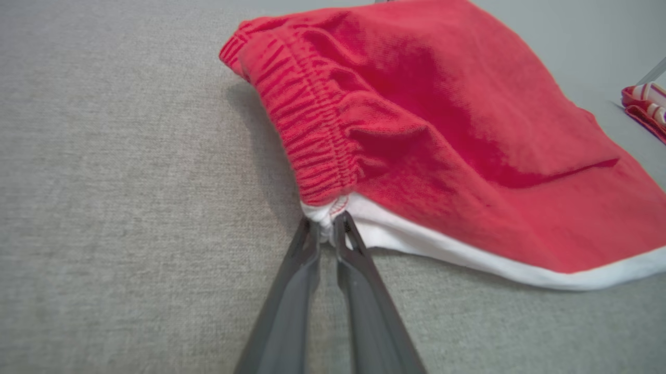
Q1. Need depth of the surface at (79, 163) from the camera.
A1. 104mm

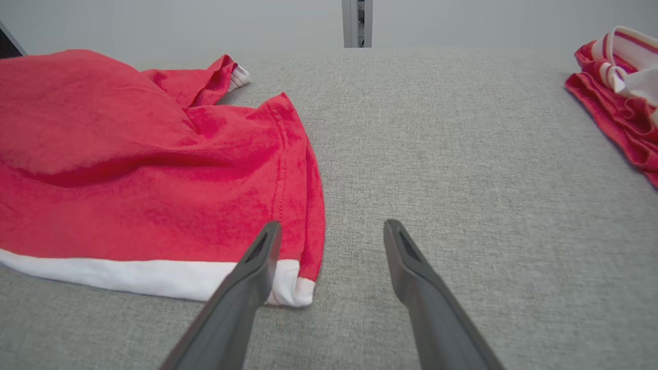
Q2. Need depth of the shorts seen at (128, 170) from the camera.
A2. 150mm

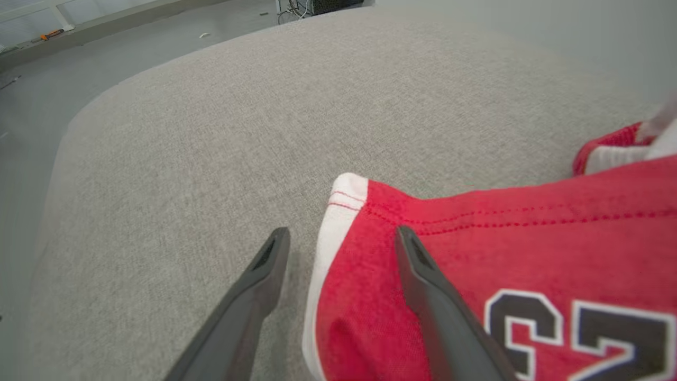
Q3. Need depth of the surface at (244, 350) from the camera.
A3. 68mm

